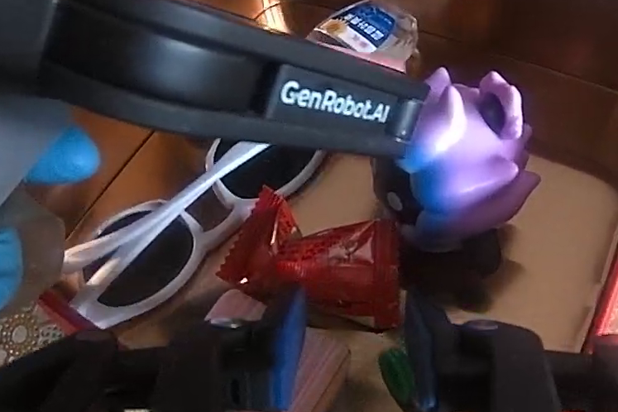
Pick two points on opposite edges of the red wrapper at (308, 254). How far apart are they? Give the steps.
Actual size ~ 5.2 cm
Opposite edges: (237, 236), (397, 278)
Size in pixels = sqrt((397 - 237)**2 + (278 - 236)**2) = 165 px
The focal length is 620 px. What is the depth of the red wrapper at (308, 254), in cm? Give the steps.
Depth = focal length * actual size / size in pixels = 620 * 5.2 / 165 = 19.5 cm
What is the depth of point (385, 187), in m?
0.186
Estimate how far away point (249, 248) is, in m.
0.190
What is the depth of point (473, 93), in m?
0.179
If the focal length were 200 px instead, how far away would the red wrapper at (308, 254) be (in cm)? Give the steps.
Depth = focal length * actual size / size in pixels = 200 * 5.2 / 165 = 6.3 cm
